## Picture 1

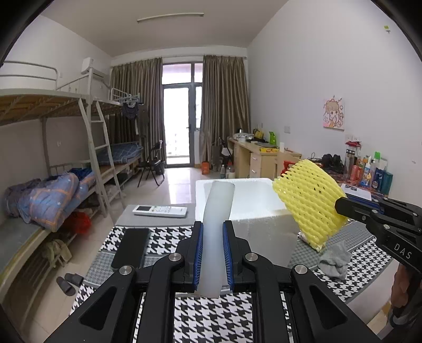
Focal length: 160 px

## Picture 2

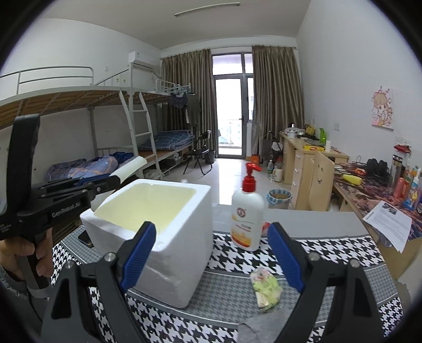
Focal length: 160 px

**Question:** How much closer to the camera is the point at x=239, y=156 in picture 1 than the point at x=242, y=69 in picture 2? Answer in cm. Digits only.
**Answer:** 40

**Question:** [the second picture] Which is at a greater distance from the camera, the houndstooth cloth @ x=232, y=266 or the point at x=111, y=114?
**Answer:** point at x=111, y=114

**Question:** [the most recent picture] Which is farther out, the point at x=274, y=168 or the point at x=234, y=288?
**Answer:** point at x=274, y=168

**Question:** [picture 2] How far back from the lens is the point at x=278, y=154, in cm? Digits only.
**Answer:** 274

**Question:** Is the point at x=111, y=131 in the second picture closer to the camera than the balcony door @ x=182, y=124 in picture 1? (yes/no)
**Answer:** Yes.

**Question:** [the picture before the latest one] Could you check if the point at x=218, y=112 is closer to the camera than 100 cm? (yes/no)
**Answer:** No.

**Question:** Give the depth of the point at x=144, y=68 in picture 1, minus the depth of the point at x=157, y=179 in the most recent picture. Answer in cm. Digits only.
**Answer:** 64

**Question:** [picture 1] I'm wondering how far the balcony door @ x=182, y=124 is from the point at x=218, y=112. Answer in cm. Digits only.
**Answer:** 91

